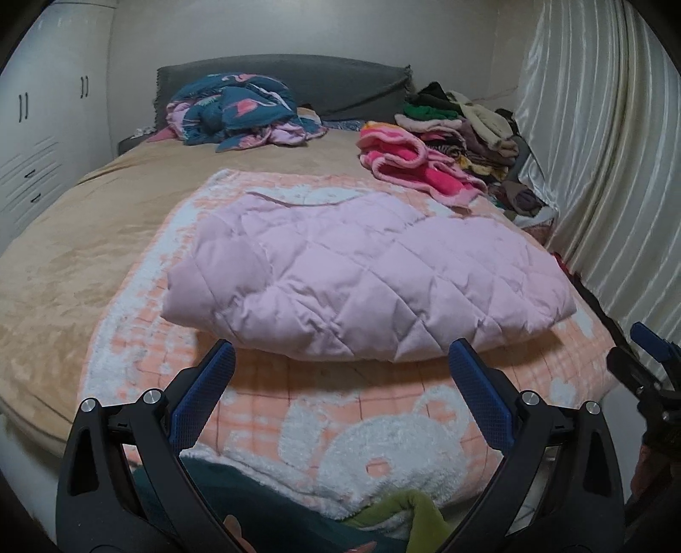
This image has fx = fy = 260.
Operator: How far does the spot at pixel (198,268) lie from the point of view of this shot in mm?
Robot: 213 mm
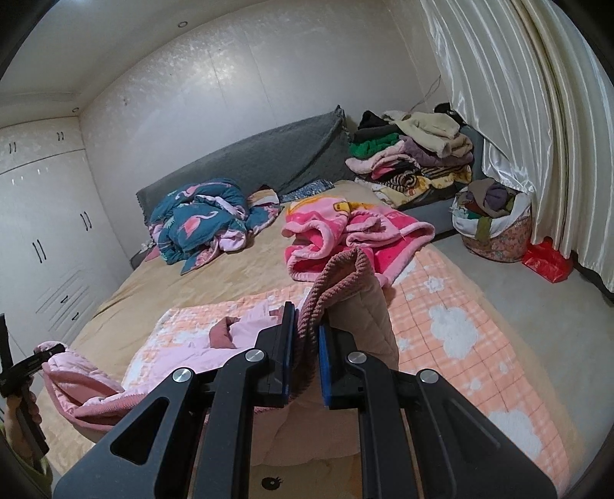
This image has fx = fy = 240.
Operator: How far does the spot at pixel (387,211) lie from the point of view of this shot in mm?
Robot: 886 mm
